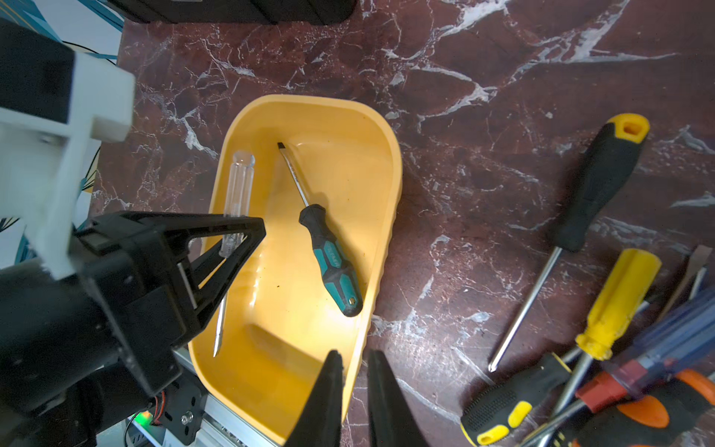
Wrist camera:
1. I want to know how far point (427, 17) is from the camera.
approximately 8.9 in
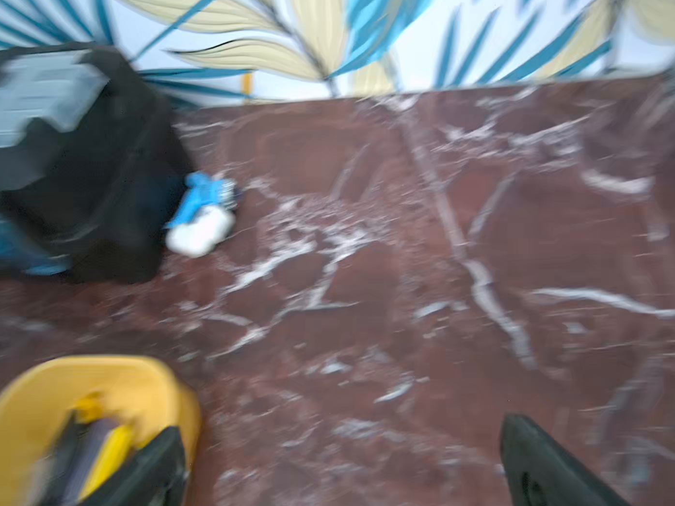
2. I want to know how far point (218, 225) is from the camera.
approximately 15.5 in
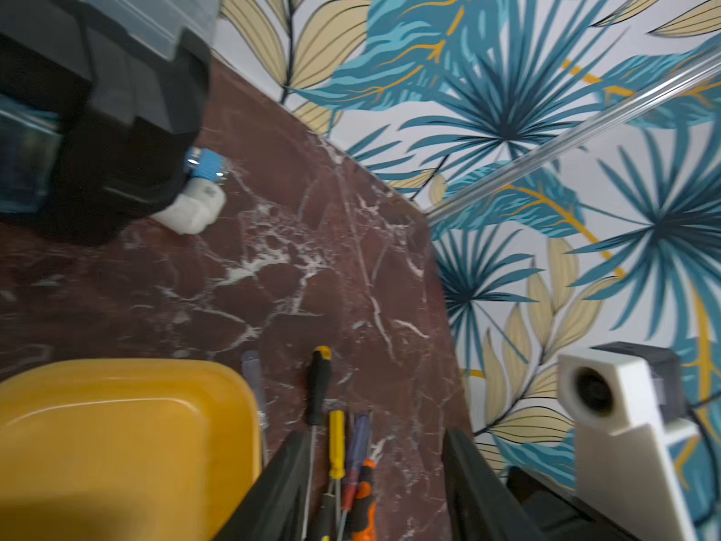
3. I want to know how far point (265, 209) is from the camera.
approximately 16.7 in
